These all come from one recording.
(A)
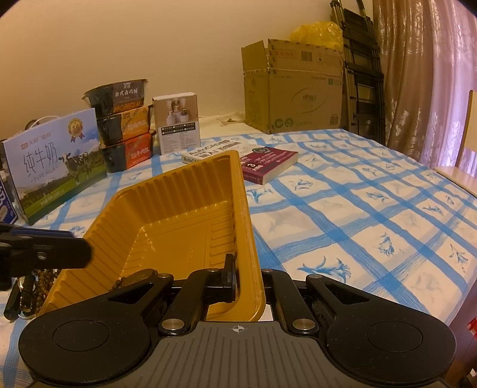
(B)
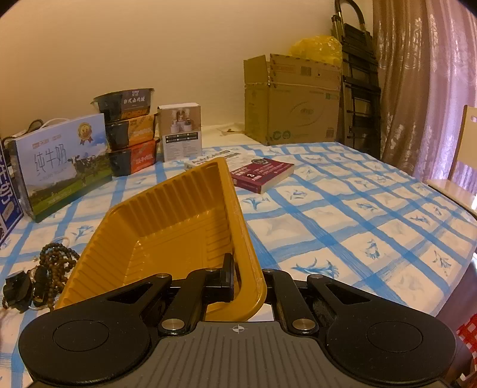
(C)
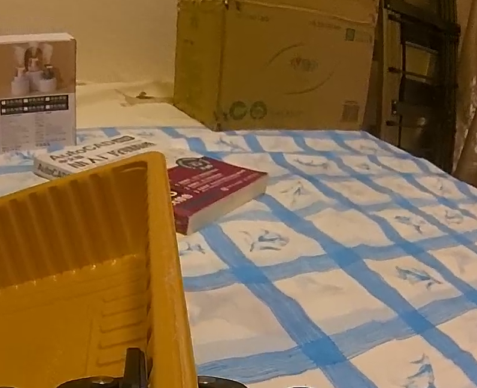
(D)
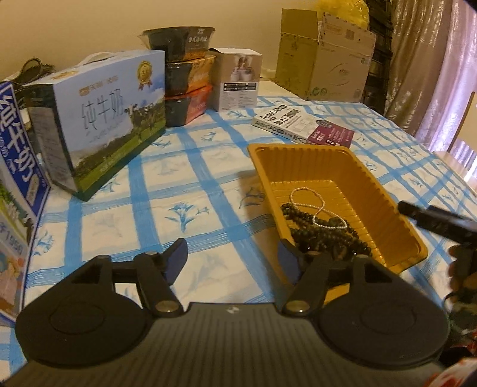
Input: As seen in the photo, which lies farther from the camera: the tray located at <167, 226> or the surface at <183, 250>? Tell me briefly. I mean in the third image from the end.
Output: I'd go with the tray located at <167, 226>.
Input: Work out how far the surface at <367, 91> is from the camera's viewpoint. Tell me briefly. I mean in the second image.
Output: About 53.5 inches.
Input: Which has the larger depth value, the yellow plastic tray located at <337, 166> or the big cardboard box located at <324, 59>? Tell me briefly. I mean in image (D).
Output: The big cardboard box is further.
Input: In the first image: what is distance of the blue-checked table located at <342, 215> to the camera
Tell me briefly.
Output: Depth: 13.5 inches.
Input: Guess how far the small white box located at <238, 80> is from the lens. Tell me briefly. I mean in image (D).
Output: Close to 22.6 inches.
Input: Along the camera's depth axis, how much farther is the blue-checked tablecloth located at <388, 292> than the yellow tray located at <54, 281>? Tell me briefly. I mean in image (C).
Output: I'd say 5.1 inches.
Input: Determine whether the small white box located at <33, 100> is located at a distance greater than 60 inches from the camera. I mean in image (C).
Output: no
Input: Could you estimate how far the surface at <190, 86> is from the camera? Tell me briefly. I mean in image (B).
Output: Its depth is about 43.9 inches.
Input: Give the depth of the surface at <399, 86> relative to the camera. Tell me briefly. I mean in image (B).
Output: Estimated at 46.3 inches.
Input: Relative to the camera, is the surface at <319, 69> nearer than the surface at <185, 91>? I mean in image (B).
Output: yes
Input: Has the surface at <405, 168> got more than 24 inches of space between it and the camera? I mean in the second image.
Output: yes
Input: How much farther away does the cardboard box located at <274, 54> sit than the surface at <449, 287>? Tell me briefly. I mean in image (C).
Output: That's about 18.0 inches.
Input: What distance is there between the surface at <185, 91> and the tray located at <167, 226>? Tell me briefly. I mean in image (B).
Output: ~42.6 inches
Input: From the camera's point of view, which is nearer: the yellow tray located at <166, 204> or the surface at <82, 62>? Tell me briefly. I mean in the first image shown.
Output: The yellow tray located at <166, 204> sits closer.
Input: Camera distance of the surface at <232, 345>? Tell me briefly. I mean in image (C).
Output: 11.7 inches, roughly.
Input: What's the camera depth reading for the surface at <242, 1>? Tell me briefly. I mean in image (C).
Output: 31.9 inches from the camera.
